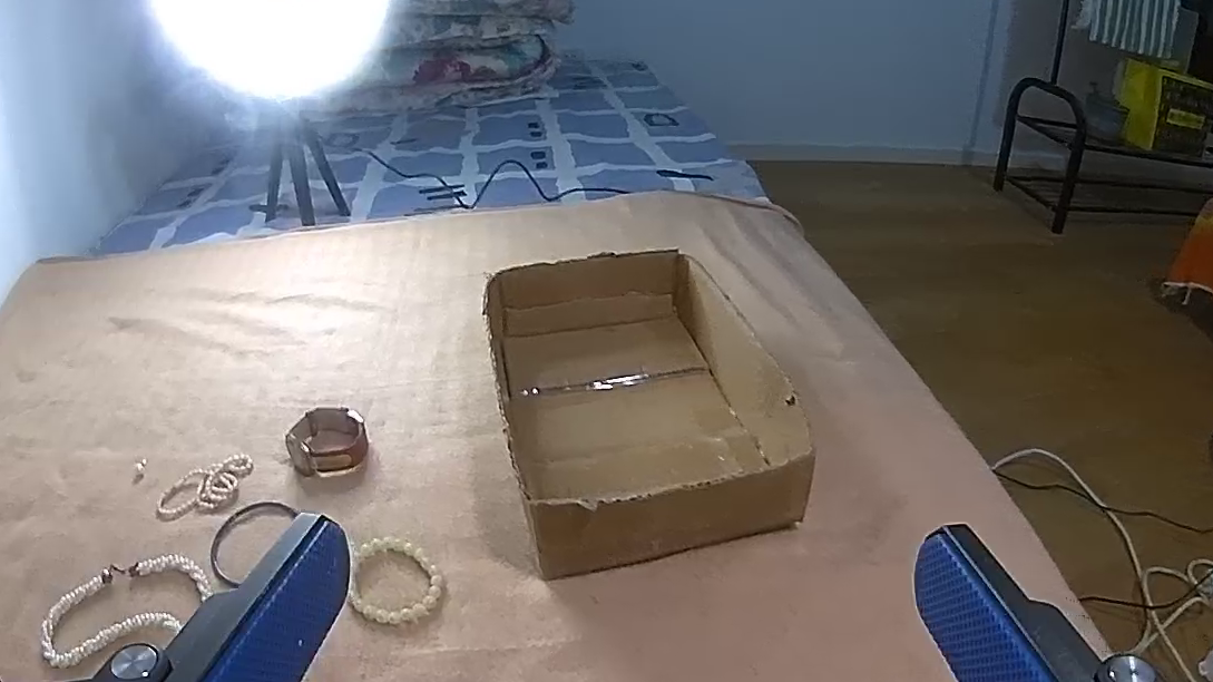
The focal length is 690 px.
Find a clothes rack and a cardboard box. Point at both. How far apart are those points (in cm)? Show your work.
Clothes rack: at (1069, 182), depth ≈ 156.5 cm
Cardboard box: at (655, 432), depth ≈ 47.0 cm
Offset across the image ≈ 127.7 cm
Depth offset = 156.5 − 47.0 = 109.5 cm
Straight-line distance = √(offset across the image² + depth offset²) = √(127.7² + 109.5²) = 168.2 cm
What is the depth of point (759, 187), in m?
0.932
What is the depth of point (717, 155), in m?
1.065
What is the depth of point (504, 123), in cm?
120.7
